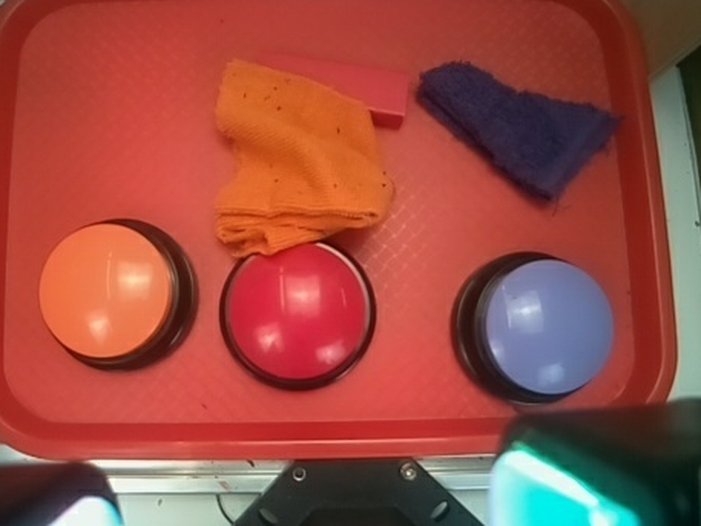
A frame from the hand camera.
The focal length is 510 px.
- what is distance of the red tray located at (14, 167) to the camera
(in centimetres) Answer in JSON.
- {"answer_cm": 29.6}
- Is the orange knitted cloth located at (299, 157) more distant from the camera than 10 cm? Answer in JSON.
- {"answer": true}
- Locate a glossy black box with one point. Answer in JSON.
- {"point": null}
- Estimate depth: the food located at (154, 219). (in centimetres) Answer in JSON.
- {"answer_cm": null}
- Estimate how far from the lens the point at (264, 509) is. (in centimetres) Answer in JSON.
- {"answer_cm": 26.1}
- Give the pixel coordinates of a red button. Answer in JSON.
- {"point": [299, 315]}
